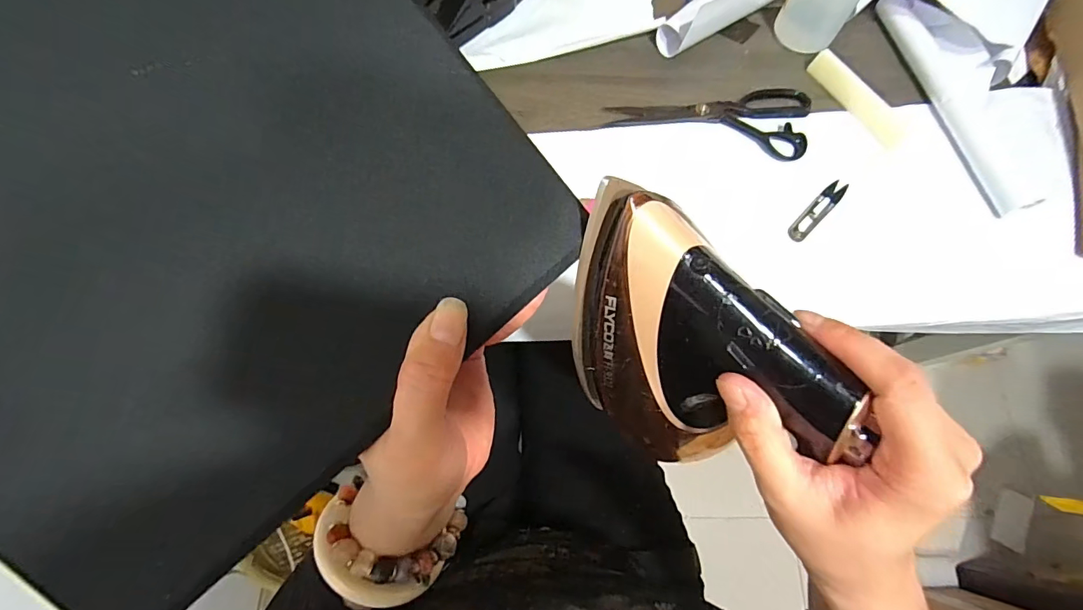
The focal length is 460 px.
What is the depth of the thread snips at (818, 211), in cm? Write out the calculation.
Edge pixels: (847, 183), (792, 241)
Actual span parallel to the image plane ≈ 8.8 cm
Apparent span = √((847 − 792)² + (241 − 183)²) = 80 px
Distance = focal length × actual span / apparent span = 460 × 8.8 / 80 = 50.6 cm
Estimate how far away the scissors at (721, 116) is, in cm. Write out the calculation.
Edge pixels: (603, 110), (804, 134)
Actual span parallel to the image plane ≈ 24.0 cm
Apparent span = √((804 − 603)² + (134 − 110)²) = 202 px
Distance = focal length × actual span / apparent span = 460 × 24.0 / 202 = 54.7 cm
